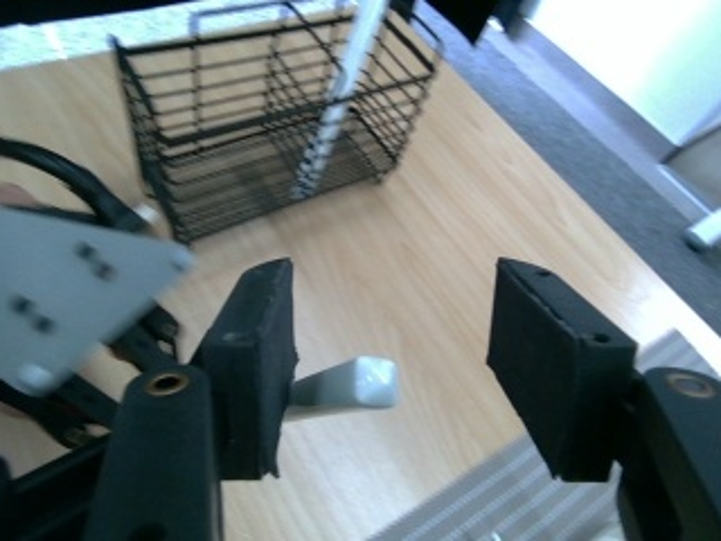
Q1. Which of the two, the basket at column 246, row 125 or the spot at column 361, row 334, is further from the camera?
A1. spot at column 361, row 334

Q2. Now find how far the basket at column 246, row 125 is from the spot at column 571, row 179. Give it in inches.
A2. 55.3

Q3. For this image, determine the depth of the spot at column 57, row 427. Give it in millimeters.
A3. 187

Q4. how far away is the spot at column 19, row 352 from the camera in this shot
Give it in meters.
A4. 0.132

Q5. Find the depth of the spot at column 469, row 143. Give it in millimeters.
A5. 516

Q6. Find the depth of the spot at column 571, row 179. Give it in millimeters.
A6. 1491

